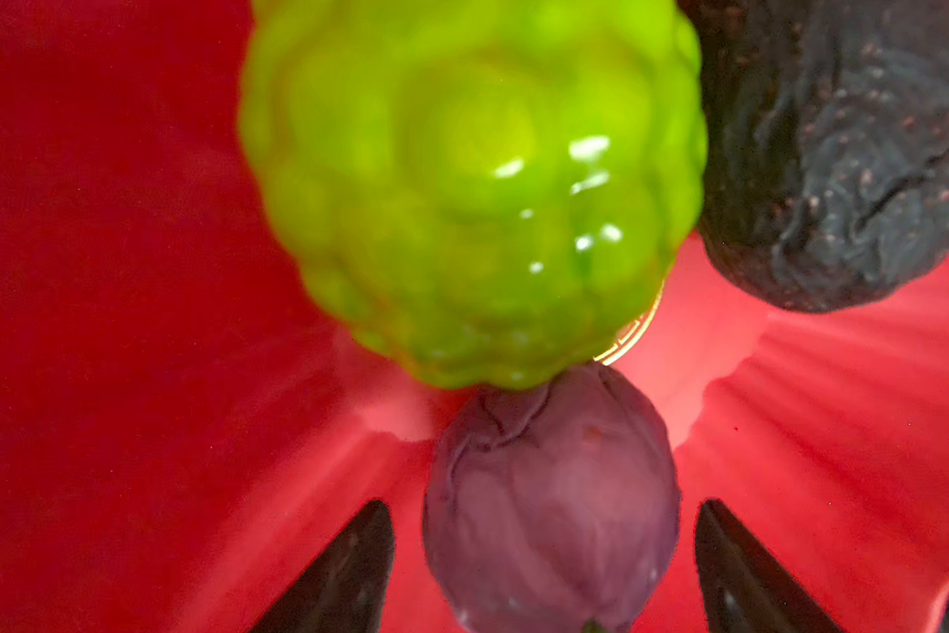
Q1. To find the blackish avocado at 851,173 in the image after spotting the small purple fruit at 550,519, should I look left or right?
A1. right

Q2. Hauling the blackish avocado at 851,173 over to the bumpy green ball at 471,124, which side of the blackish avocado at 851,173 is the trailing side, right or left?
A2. right

